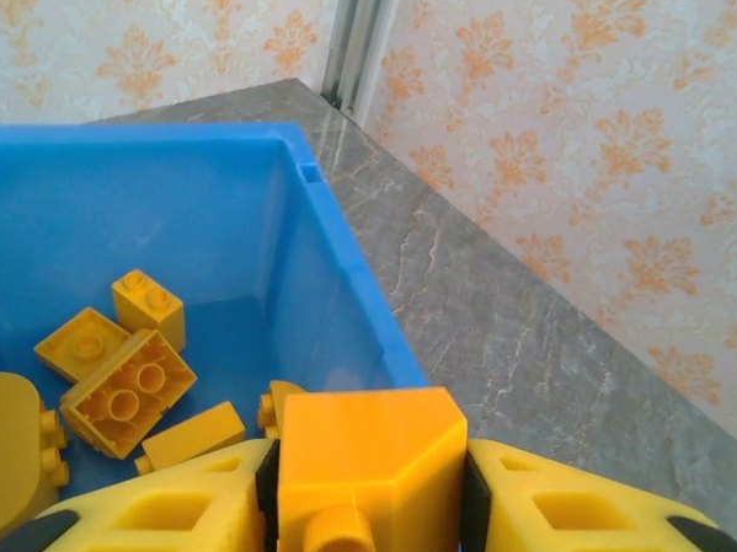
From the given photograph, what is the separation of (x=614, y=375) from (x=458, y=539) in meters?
0.283

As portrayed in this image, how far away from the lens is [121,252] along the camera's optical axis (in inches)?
8.94

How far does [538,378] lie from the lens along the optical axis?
1.012 feet

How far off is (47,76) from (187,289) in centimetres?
19.2

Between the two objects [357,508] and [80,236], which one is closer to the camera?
[357,508]

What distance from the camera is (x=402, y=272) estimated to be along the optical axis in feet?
1.113

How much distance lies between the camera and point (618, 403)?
31.2cm

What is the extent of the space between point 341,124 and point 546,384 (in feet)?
0.922

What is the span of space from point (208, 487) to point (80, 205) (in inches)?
6.86

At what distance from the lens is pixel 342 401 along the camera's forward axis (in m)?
0.085

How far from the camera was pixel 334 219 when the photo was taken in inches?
7.51

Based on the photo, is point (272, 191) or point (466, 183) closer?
point (272, 191)

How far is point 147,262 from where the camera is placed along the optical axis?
238mm

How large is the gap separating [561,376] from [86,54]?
15.25 inches

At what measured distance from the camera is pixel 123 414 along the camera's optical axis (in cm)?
20.3

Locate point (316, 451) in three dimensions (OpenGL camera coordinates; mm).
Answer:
(-8, -27, -73)

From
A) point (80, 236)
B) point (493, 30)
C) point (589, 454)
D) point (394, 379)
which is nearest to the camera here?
point (394, 379)

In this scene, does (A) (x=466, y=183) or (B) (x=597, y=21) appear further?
(A) (x=466, y=183)

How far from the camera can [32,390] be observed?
192 mm

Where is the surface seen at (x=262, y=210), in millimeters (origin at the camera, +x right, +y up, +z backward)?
(-52, 32, -239)

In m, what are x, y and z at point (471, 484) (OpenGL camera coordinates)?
(0.017, -0.035, -0.080)

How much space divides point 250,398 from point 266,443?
169 millimetres

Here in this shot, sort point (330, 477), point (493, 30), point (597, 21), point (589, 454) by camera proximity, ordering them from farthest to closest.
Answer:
point (493, 30)
point (597, 21)
point (589, 454)
point (330, 477)
